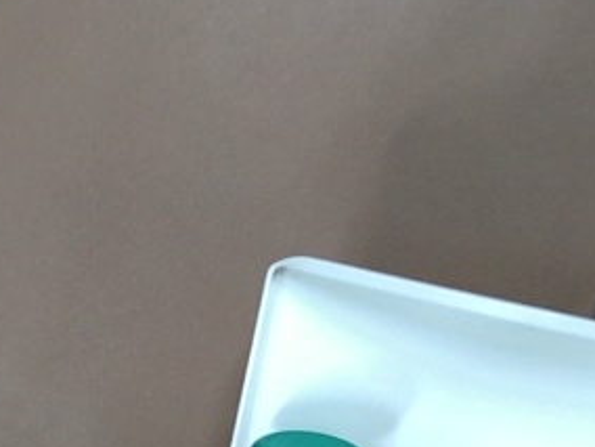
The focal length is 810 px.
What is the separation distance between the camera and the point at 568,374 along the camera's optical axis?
0.277 metres

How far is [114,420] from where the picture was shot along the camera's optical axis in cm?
34.8

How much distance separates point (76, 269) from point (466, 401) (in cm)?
17.1

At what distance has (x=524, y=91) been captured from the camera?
35.1 centimetres

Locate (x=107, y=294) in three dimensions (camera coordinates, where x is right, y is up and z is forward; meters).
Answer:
(-0.082, -0.031, 0.346)

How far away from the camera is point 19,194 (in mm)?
343

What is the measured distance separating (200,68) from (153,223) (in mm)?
69

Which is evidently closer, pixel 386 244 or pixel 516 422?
pixel 516 422

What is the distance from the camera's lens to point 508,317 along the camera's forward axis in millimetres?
268

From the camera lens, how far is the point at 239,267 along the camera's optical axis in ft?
1.144

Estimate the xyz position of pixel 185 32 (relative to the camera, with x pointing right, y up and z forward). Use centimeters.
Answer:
(-4.8, 8.2, 34.5)

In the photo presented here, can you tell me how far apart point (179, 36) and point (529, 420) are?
20.6 cm

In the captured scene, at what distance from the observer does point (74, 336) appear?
0.346 meters

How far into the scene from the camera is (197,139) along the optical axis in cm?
34.6

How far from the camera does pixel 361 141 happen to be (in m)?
0.349

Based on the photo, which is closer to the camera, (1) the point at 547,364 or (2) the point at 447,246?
(1) the point at 547,364

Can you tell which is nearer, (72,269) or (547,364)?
(547,364)

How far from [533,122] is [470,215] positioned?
0.155ft

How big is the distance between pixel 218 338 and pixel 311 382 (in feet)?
0.271

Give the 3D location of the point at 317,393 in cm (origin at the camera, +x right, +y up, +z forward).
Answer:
(0.6, -5.8, 27.7)

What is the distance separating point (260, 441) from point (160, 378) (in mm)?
106
